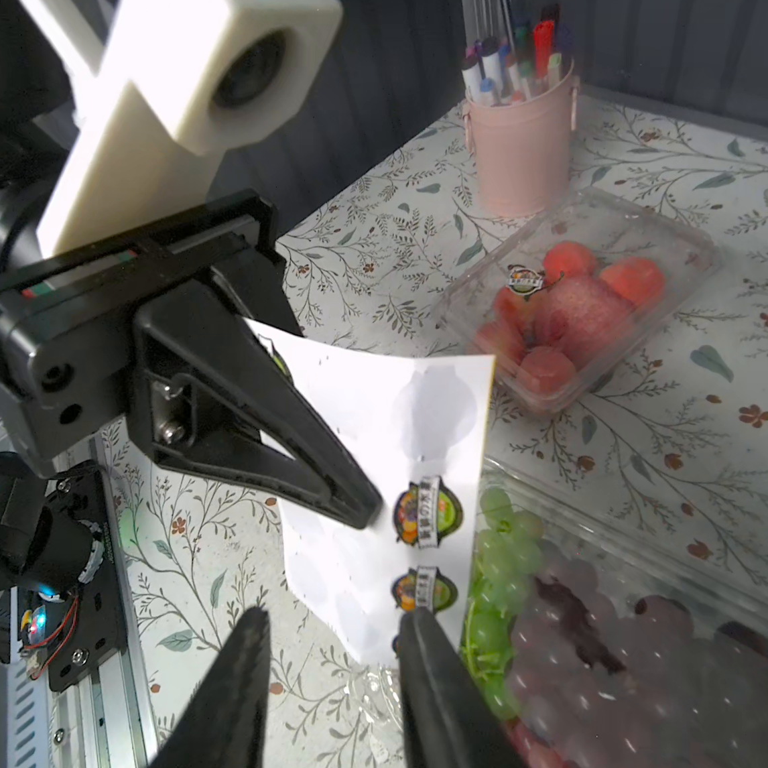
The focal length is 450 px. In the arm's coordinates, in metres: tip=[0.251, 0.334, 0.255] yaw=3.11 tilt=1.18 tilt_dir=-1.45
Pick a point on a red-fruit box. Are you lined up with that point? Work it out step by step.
Red-fruit box: at (595, 273)
Going straight down, the gripper lands at: (475, 726)
Error right in the image ≈ 0.149 m
Error up in the image ≈ 0.275 m
Image right, in the arm's axes = (cos(yaw), sin(yaw)) = (cos(3.11), sin(3.11)) = (-1.000, 0.032)
Image up, in the arm's axes = (-sin(yaw), cos(yaw)) = (-0.032, -1.000)
Move = error right × image right + error up × image up = 0.149 × (-1.000, 0.032) + 0.275 × (-0.032, -1.000) = (-0.158, -0.270) m
New position = tip + move = (0.251, 0.334) + (-0.158, -0.270) = (0.093, 0.064) m
Length of the move = √((-0.158)² + (-0.270)²) = 0.313 m
Lined up (within 0.02 m)? 0.313 ≥ 0.02, so no
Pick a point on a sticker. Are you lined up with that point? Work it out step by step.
Sticker: at (429, 513)
Going straight down, the gripper lands at: (475, 726)
Error right in the image ≈ 0.020 m, after correcting for the viewing angle (in raw pixels, the point is left of the landing spot)
Error up in the image ≈ 0.025 m
Image right, in the arm's axes = (cos(yaw), sin(yaw)) = (cos(3.11), sin(3.11)) = (-1.000, 0.032)
Image up, in the arm's axes = (-sin(yaw), cos(yaw)) = (-0.032, -1.000)
Move = error right × image right + error up × image up = 0.020 × (-1.000, 0.032) + 0.025 × (-0.032, -1.000) = (-0.021, -0.024) m
New position = tip + move = (0.251, 0.334) + (-0.021, -0.024) = (0.230, 0.310) m
Length of the move = √((-0.021)² + (-0.024)²) = 0.032 m
Lined up (within 0.02 m)? 0.032 ≥ 0.02, so no
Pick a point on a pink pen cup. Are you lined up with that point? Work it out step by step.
Pink pen cup: at (519, 136)
Going straight down, the gripper lands at: (475, 726)
Error right in the image ≈ 0.123 m
Error up in the image ≈ 0.410 m
Image right, in the arm's axes = (cos(yaw), sin(yaw)) = (cos(3.11), sin(3.11)) = (-1.000, 0.032)
Image up, in the arm's axes = (-sin(yaw), cos(yaw)) = (-0.032, -1.000)
Move = error right × image right + error up × image up = 0.123 × (-1.000, 0.032) + 0.410 × (-0.032, -1.000) = (-0.136, -0.406) m
New position = tip + move = (0.251, 0.334) + (-0.136, -0.406) = (0.115, -0.072) m
Length of the move = √((-0.136)² + (-0.406)²) = 0.428 m
Lined up (within 0.02 m)? 0.428 ≥ 0.02, so no
